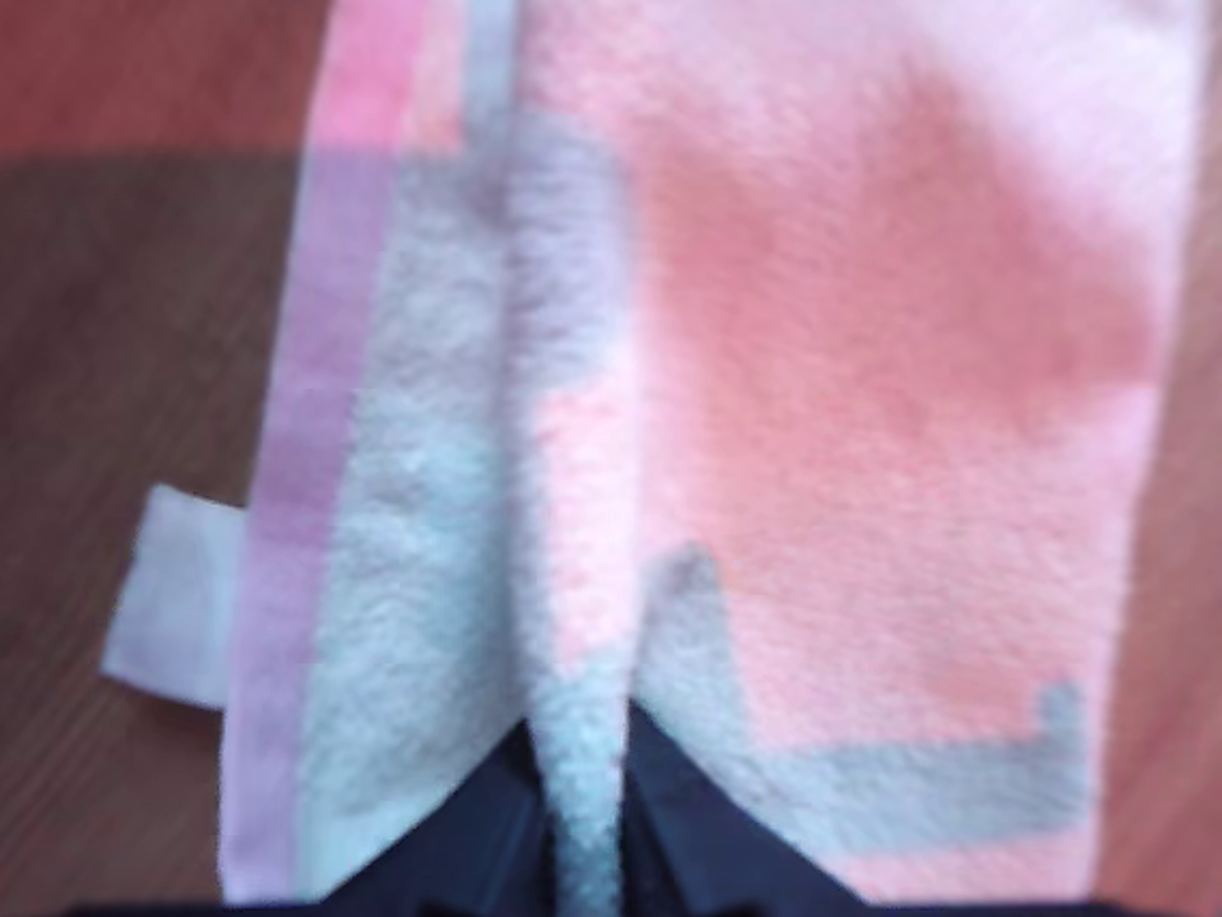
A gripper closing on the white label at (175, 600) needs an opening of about 1.6 cm.
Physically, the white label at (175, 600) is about 3.0 cm in length.
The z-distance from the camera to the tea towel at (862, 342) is 15.6 cm.
